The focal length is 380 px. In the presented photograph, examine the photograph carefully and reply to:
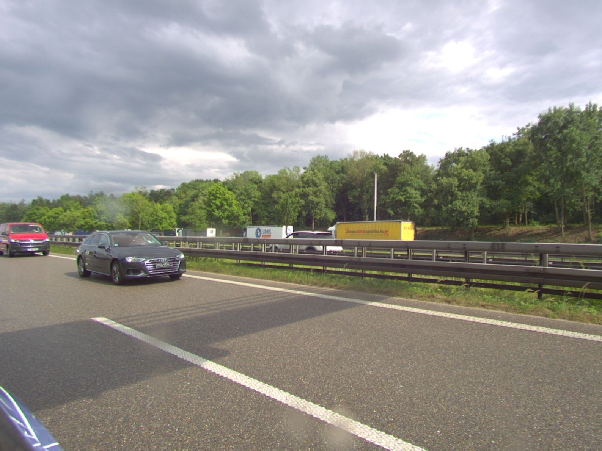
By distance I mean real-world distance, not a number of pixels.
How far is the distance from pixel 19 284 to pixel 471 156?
49230mm

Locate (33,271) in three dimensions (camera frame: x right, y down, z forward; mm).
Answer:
(-9833, 1672, 14504)

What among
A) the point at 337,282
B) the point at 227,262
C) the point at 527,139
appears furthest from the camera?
the point at 527,139

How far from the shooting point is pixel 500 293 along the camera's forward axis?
758 centimetres

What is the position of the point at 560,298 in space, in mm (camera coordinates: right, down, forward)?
(4838, 1329, 6802)

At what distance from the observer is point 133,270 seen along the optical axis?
10.5m

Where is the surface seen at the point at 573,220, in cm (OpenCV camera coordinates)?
(4260, -86, 5699)

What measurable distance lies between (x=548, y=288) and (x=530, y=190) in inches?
2043

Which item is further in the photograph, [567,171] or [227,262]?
[567,171]

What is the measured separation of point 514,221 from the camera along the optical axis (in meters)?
61.8

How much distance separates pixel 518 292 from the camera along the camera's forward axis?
7.42 meters

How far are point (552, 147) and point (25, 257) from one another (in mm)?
51376

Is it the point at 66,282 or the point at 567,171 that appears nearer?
the point at 66,282

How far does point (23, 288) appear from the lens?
10506mm

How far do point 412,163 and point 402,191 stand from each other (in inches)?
279

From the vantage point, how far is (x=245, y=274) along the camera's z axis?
11610 millimetres

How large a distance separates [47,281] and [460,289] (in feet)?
38.1

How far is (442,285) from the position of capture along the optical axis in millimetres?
8246

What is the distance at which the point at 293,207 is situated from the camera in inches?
2026

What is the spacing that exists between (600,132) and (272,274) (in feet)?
154

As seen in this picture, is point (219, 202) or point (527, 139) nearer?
point (527, 139)

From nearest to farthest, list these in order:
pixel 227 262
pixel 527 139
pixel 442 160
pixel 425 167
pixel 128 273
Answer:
pixel 128 273
pixel 227 262
pixel 527 139
pixel 442 160
pixel 425 167

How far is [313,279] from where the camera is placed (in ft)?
32.4
